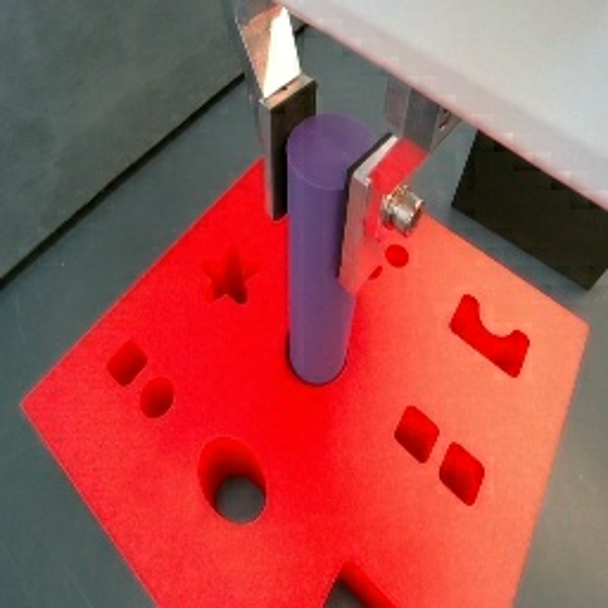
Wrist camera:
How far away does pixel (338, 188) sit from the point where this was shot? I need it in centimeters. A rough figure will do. 12 centimeters.
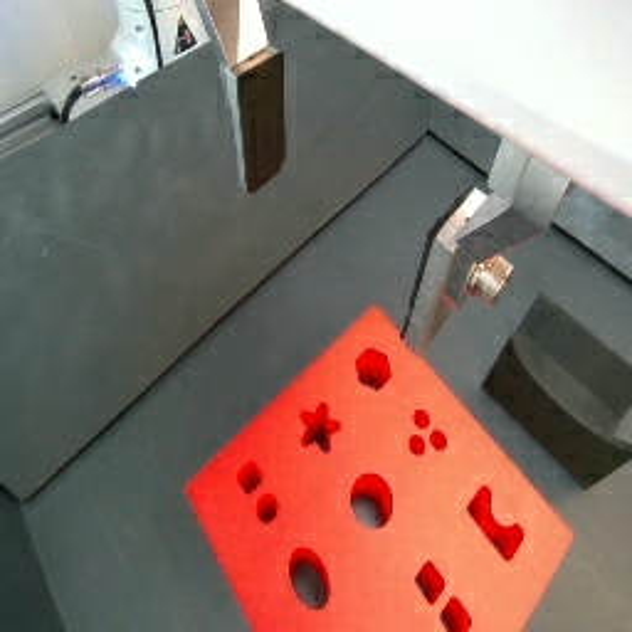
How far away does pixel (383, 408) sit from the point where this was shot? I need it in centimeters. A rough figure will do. 36 centimeters.
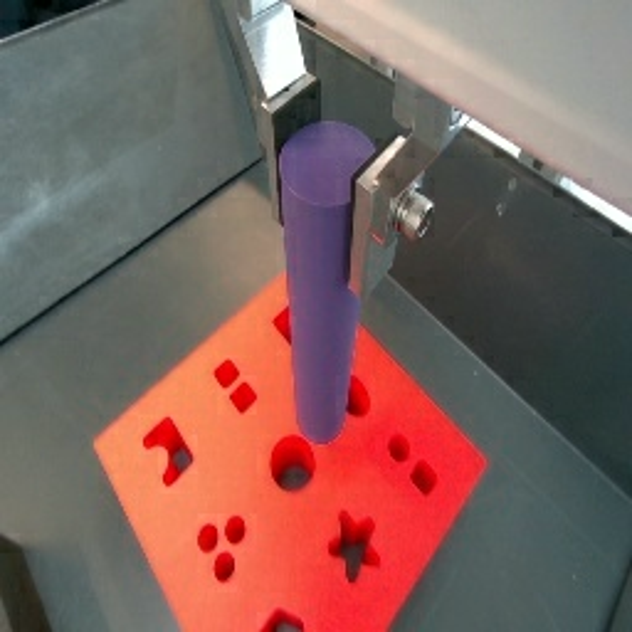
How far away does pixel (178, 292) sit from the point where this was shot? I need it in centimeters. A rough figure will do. 45 centimeters.
